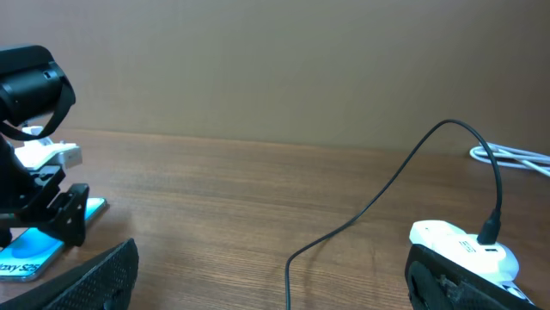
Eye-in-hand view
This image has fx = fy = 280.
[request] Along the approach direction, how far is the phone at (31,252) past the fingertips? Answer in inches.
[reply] About 6.8in, forward only.
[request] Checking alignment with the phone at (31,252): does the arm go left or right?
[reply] From what I can see, left.
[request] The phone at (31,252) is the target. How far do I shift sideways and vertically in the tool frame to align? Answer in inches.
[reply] Go 11.1in left and 6.6in down.
